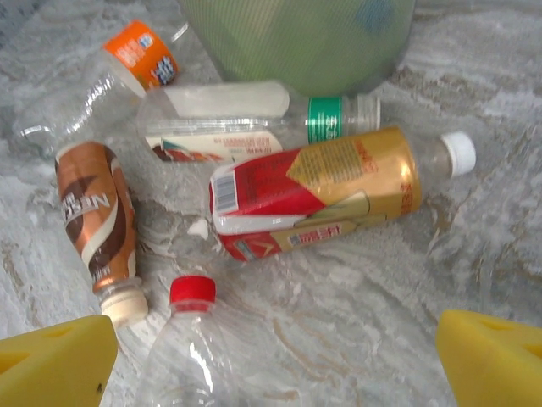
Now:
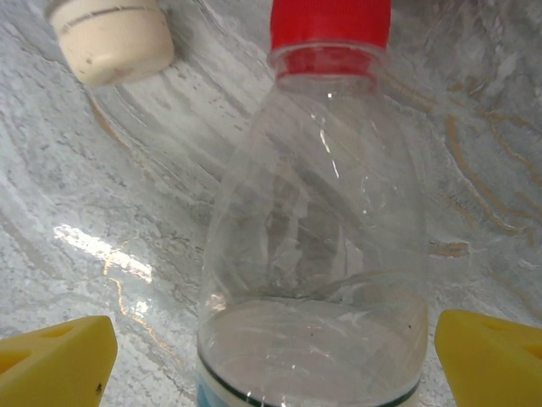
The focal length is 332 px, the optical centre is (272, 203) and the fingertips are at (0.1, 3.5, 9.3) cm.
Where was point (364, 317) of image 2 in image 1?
out of view
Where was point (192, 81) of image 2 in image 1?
[158, 319]
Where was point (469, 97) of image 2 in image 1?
[282, 307]
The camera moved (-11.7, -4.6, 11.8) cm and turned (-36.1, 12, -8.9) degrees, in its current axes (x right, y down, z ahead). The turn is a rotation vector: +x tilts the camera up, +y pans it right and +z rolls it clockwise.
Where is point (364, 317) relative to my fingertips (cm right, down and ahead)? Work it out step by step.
Same point in image 1: out of view, so can't triangulate
Estimated depth ≈ 9.3 cm
Right of the camera = (x − centre x) × depth ÷ focal length = (364 − 272) × 9.3 ÷ 332 = 2.6 cm
Down from the camera = (y − centre y) × depth ÷ focal length = (317 − 203) × 9.3 ÷ 332 = 3.2 cm
Offset = (right, down, depth) − fingertips = (2.6, 3.2, 9.3) − (0.1, 3.5, 9.3) = (2.5, -0.3, 0.0) cm
If I closed now, would that point be between the fingertips? maybe
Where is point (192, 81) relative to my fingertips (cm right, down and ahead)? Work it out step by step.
Same point in image 1: (158, 319)
Lens distortion: small
Without the rotation = (158, 319) rotated by (36.1, -12, 8.9) degrees = (69, 76)
Shift in x = 69 − 192 = -123 px
Pixels from centre = 69 − 272 = -203 px
Depth = (focal length × move right − pixels from centre × move ahead) ÷ shift = (332 × (-11.7) − (-203) × 11.8) ÷ (-123) = (-3884.4 − (-2395.4)) ÷ (-123) = -1489 ÷ (-123) = 12.1 cm
Right of the camera = (x − centre x) × depth ÷ focal length = (192 − 272) × 12.1 ÷ 332 = -2.9 cm
Down from the camera = (y − centre y) × depth ÷ focal length = (81 − 203) × 12.1 ÷ 332 = -4.4 cm
Offset = (right, down, depth) − fingertips = (-2.9, -4.4, 12.1) − (0.1, 3.5, 9.3) = (-3.0, -7.9, 2.8) cm
If I closed now, would that point be between the fingertips? no
